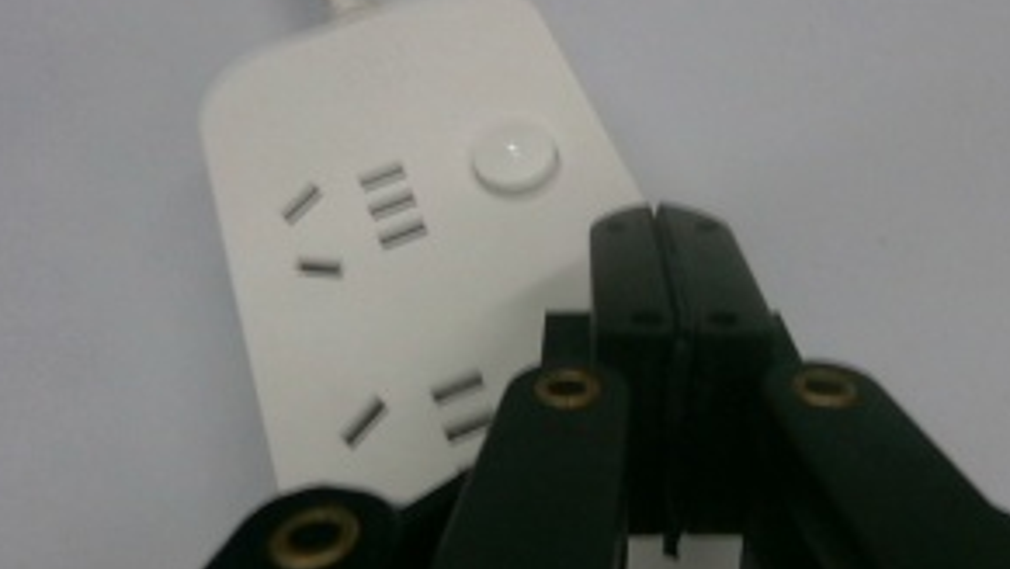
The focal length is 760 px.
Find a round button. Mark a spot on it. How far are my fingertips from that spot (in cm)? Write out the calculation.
Where the fingertips would meet: at (634, 273), depth: about 10.8 cm
Round button: at (515, 154), depth: about 12.6 cm
Forward = object depth - fingertip depth = 12.6 - 10.8 = 1.8 cm
Right of the fingertips: about -1.9 cm
Down from the fingertips: about -2.1 cm
Straight-line distance = sqrt(forward^2 + right^2 + down^2) = sqrt(1.8^2 + (-1.9)^2 + (-2.1)^2) = 3.4 cm
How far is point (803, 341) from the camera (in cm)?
14.8
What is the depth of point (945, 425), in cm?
13.8
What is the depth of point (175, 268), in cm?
16.3
